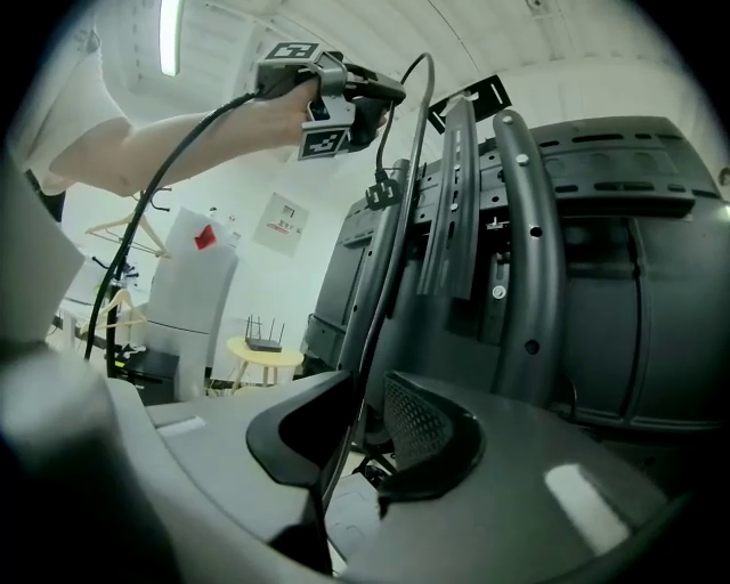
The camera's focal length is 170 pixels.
Along the camera's viewing axis, the spot at x=291, y=295 is 181 cm out.
From where the picture was taken, the spot at x=437, y=197 is about 26 cm away.
Ranking the spot at x=269, y=209 and the spot at x=467, y=226 by depth, the farther comes out as the spot at x=269, y=209.
